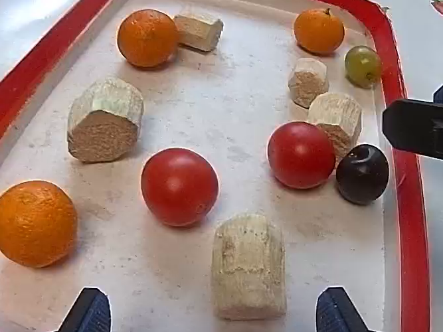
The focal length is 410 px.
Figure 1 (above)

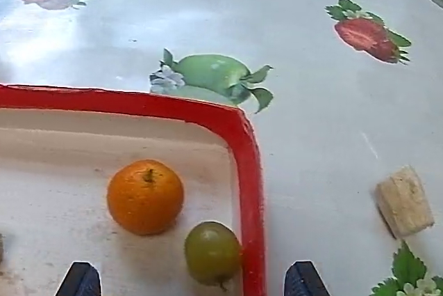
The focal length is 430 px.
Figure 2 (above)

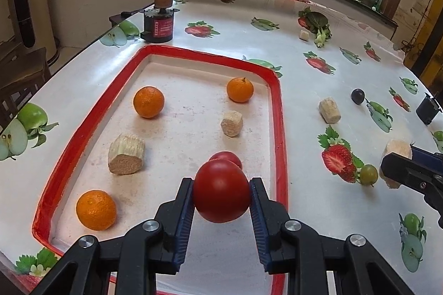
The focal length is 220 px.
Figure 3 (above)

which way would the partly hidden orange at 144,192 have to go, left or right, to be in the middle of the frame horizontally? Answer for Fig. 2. right
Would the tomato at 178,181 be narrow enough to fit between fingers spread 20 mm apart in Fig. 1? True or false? false
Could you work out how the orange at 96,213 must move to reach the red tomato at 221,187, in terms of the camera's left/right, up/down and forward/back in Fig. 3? 95 mm to the right, then 37 mm up, then 36 mm back
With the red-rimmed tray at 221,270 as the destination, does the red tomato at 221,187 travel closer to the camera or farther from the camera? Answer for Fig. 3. farther
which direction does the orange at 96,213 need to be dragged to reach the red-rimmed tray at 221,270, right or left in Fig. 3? right
